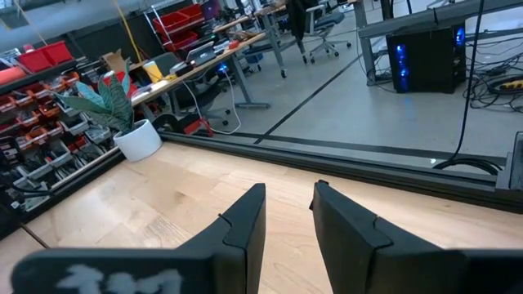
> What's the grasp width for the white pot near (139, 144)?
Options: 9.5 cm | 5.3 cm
9.5 cm
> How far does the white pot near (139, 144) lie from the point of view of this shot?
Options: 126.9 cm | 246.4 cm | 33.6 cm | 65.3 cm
65.3 cm
